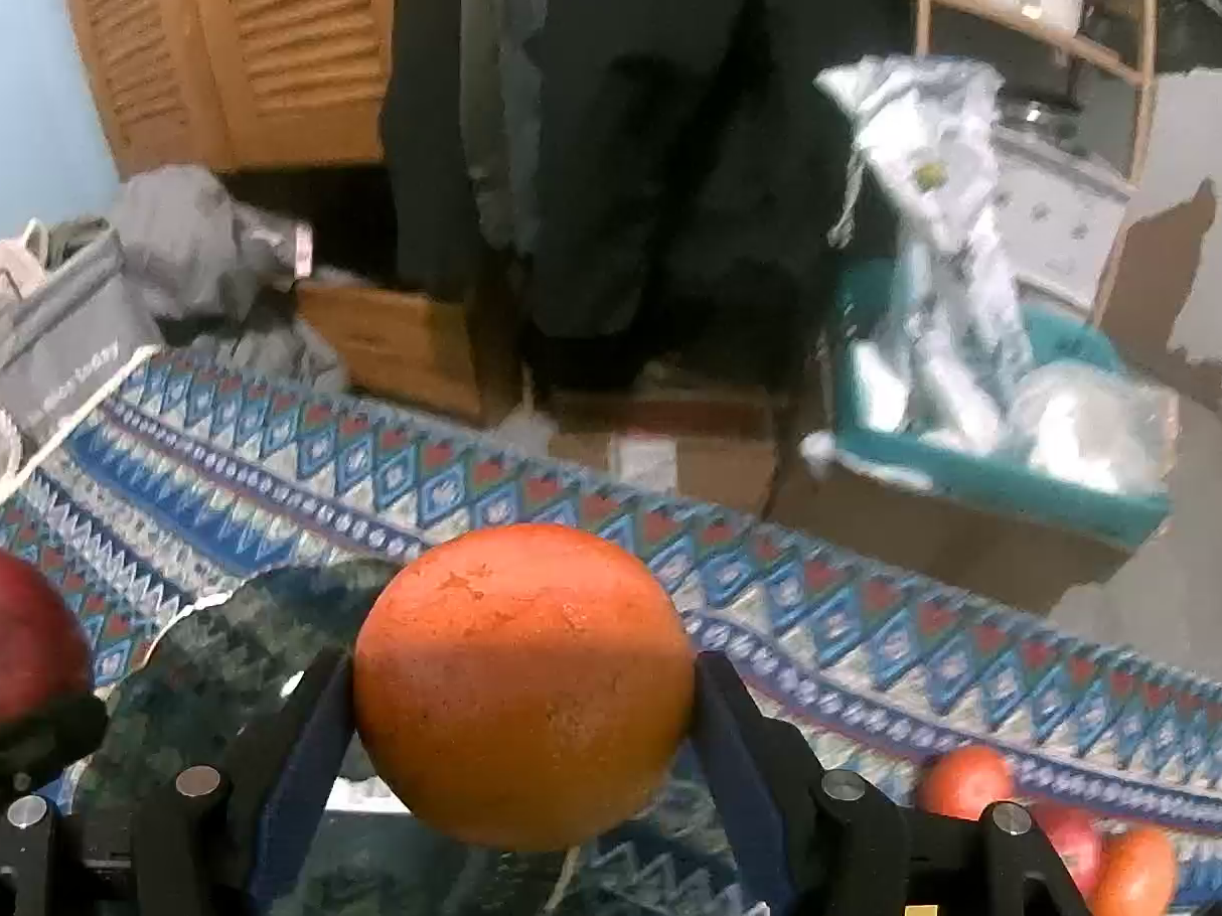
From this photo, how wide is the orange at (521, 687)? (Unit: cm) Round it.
6cm
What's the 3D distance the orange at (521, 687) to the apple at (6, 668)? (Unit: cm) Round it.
14cm
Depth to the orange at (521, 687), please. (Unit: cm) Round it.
9cm
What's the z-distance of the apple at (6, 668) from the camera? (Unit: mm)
115mm
